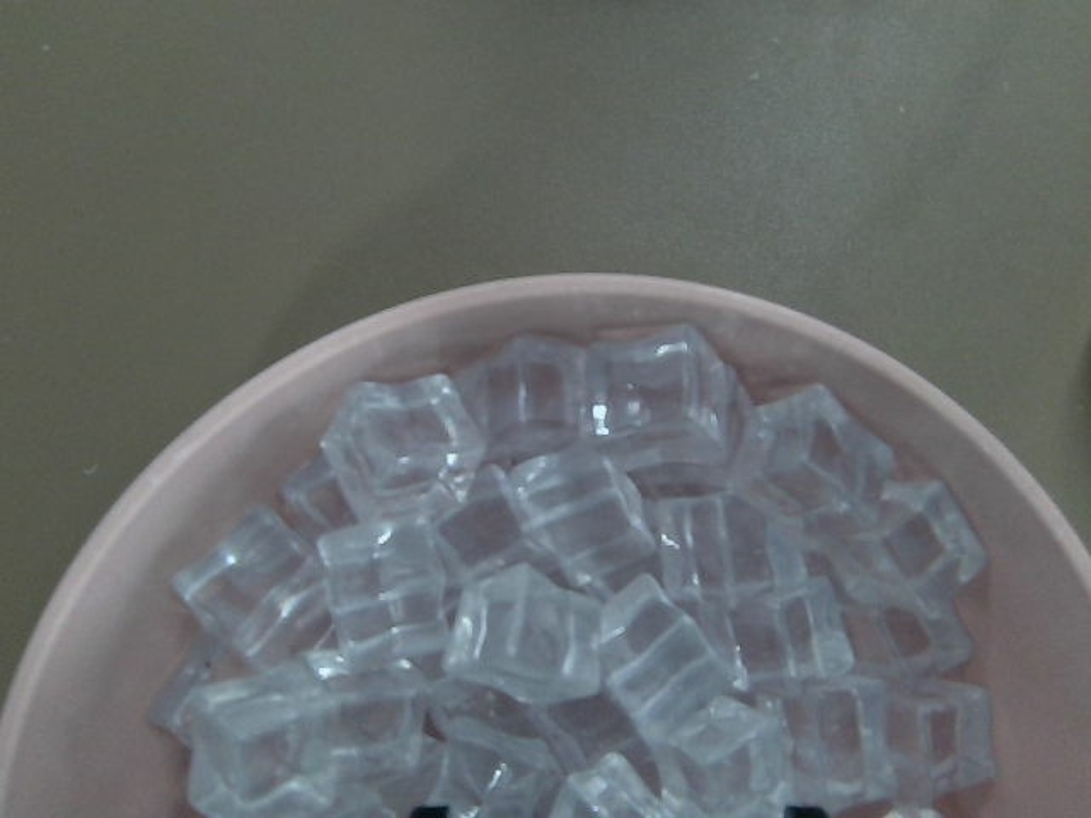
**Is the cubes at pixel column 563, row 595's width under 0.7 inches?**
No

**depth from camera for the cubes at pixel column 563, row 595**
16.3 centimeters

